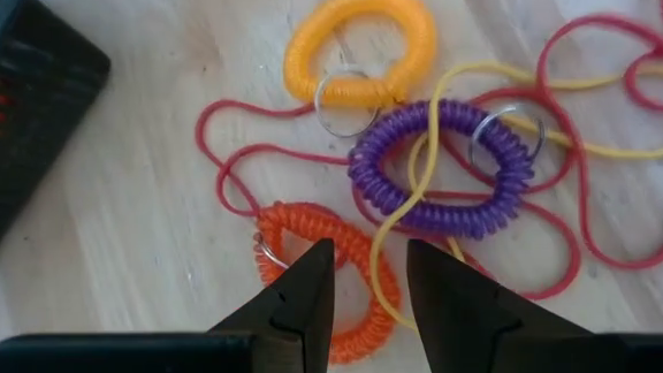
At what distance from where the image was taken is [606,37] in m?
0.119

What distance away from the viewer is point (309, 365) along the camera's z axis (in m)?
0.066

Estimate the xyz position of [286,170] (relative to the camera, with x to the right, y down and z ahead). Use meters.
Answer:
(-0.018, -0.006, 0.144)

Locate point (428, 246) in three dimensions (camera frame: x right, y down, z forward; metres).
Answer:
(0.026, 0.016, 0.099)

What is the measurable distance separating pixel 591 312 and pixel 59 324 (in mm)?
209

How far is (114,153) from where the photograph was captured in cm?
16.7

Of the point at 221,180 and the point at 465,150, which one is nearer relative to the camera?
the point at 465,150

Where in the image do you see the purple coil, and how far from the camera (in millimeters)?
[391,195], 121 millimeters

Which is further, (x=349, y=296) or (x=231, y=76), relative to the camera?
(x=231, y=76)

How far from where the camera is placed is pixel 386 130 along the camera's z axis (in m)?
0.125

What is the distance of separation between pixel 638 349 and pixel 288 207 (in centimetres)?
11.0

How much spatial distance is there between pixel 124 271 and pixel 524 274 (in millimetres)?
156

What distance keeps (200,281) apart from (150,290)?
2.5cm

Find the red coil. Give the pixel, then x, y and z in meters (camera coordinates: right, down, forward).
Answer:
[307, 235], at (-0.008, 0.017, 0.131)

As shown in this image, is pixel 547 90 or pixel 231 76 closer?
pixel 547 90

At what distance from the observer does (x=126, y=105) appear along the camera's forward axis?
6.63 inches

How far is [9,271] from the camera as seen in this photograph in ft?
0.580

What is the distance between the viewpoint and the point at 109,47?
17.4 cm

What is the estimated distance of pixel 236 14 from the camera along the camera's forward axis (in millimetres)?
158
